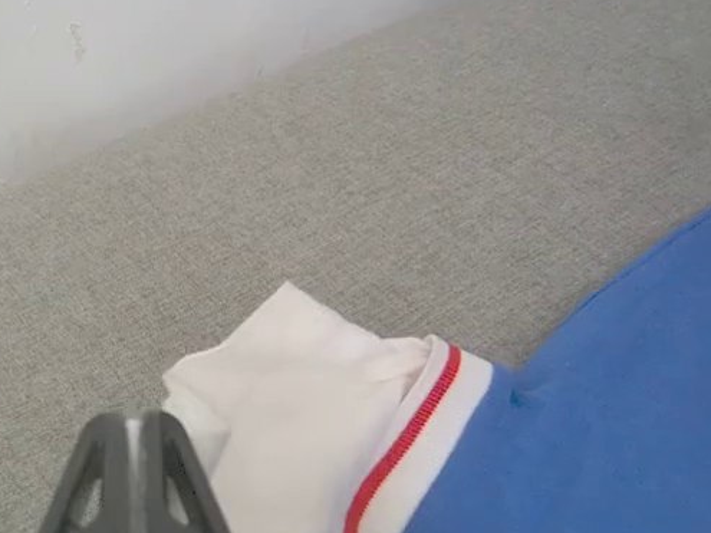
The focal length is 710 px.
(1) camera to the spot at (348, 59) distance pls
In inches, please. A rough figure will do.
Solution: 14 inches
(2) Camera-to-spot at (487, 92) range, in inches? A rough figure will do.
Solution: 13 inches
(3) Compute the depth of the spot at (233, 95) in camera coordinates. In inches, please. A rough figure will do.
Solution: 13 inches
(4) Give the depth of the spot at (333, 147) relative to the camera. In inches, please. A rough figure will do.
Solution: 12 inches
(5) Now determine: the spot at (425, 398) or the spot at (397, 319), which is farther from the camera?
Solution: the spot at (397, 319)
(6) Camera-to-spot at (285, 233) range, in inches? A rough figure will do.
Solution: 11 inches
